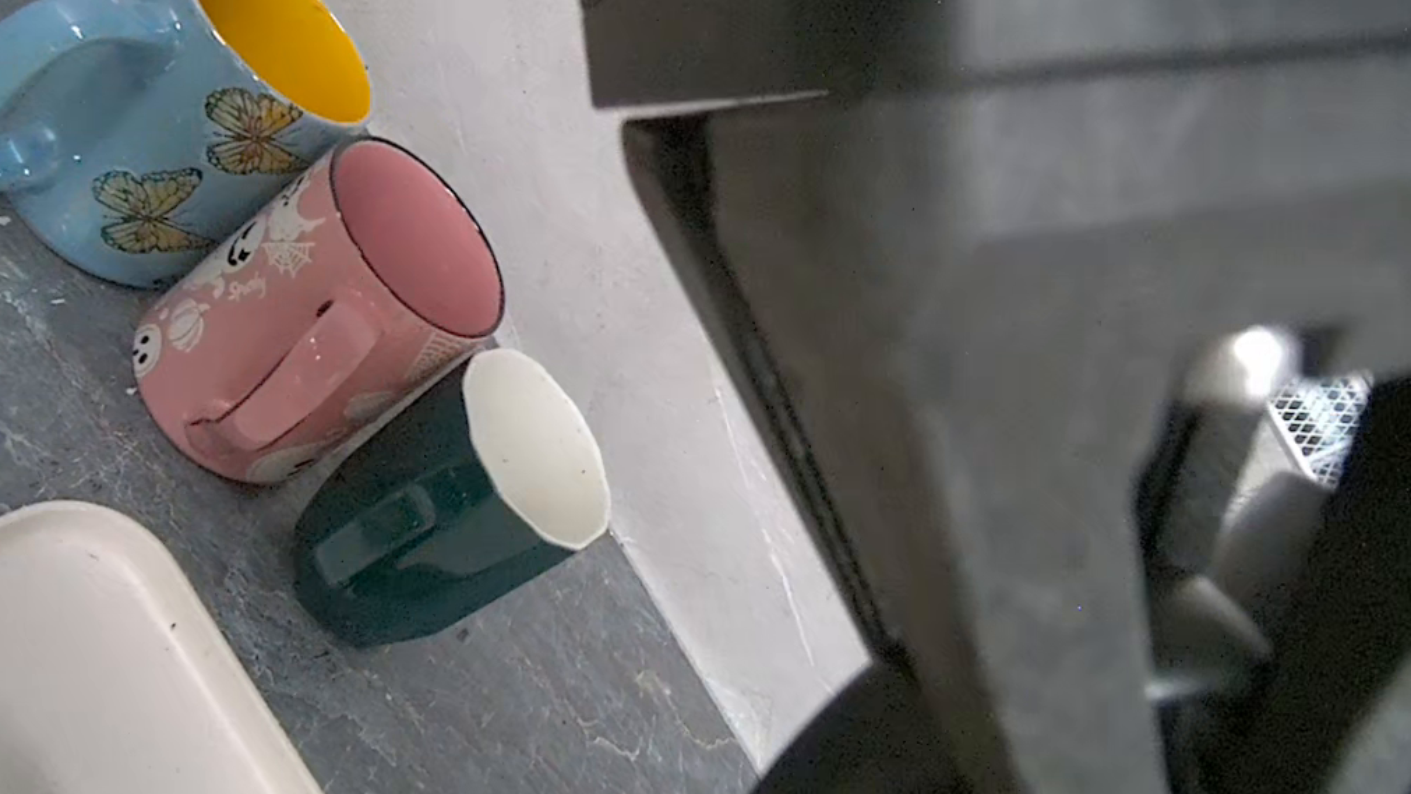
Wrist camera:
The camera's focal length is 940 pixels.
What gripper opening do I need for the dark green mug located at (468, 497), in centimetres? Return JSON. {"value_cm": 7.5}
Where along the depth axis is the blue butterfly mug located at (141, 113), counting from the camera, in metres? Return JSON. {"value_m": 0.330}
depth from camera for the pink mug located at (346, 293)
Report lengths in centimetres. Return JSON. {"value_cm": 32.5}
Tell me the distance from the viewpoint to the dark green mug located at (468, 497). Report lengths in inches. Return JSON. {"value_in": 13.3}
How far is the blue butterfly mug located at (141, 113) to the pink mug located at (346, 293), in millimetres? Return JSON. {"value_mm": 95}
